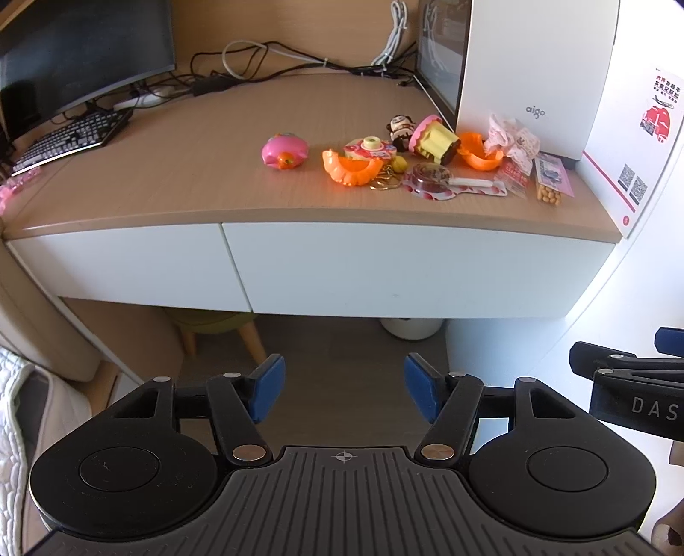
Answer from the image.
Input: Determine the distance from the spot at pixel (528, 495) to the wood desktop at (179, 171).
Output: about 17.3 in
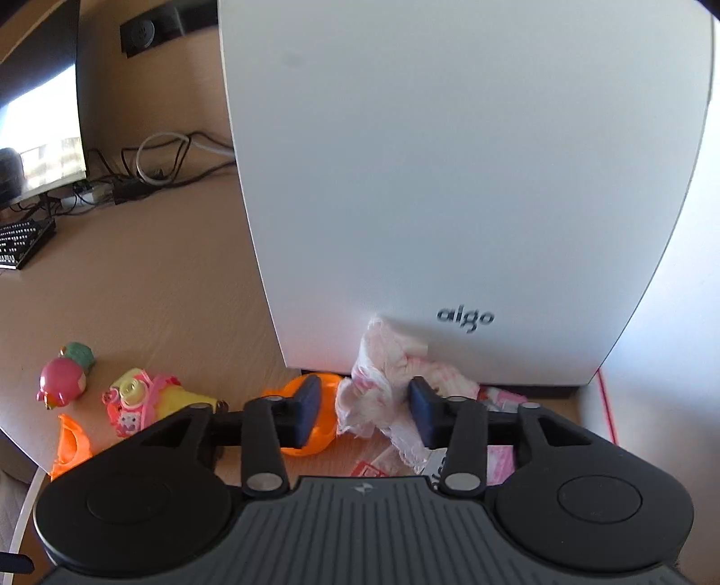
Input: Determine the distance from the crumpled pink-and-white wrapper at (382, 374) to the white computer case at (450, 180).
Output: about 3.2 in
